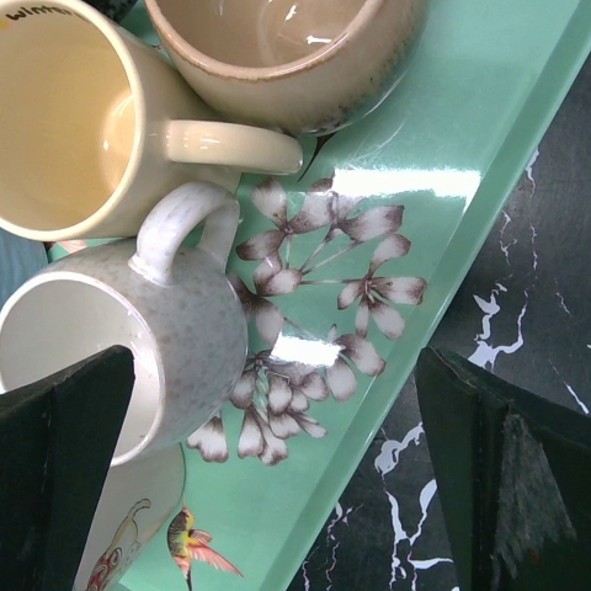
Operator: Measure how far the tray at (447, 148) is from the gripper's fingertips. Answer in inches.
Robot: 5.4 in
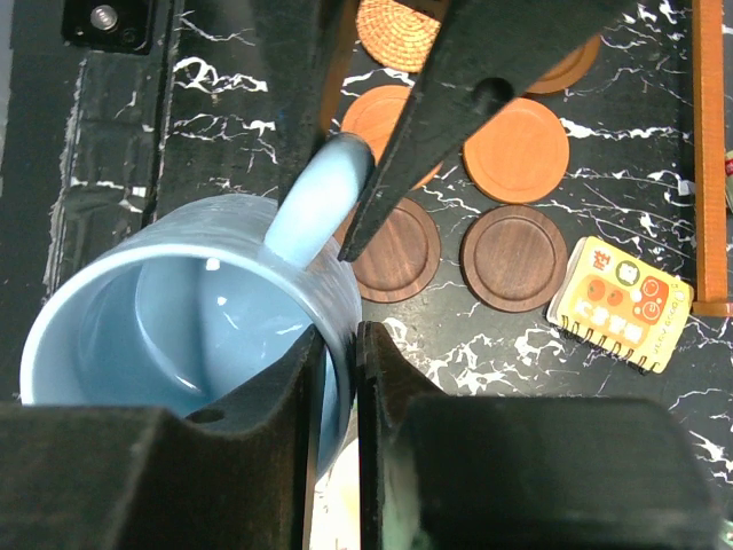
Operator: Measure how far the small orange patterned card is from the gripper's fingertips. Answer in inches.
Robot: 12.1 in
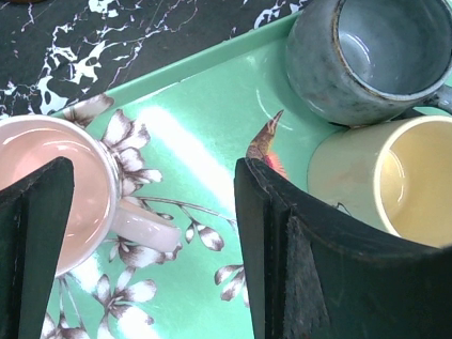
Operator: Measure how far the tray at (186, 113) is from the gripper's fingertips. Answer in inches.
Robot: 6.8 in
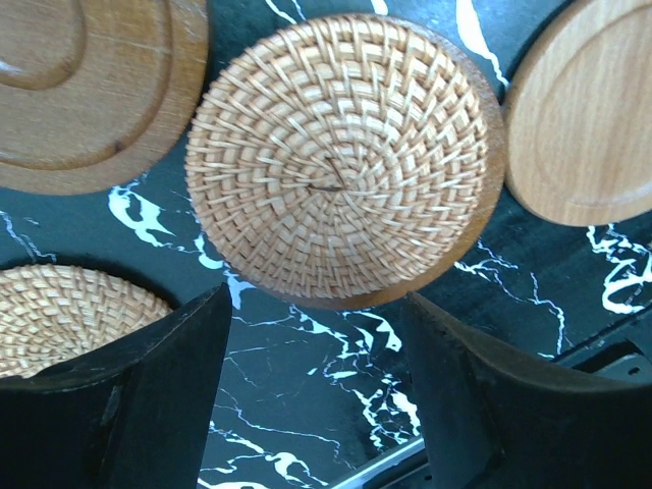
Operator: Measure how far the woven coaster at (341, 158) is from the gripper's fingertips. Answer in inches.
Robot: 2.1 in
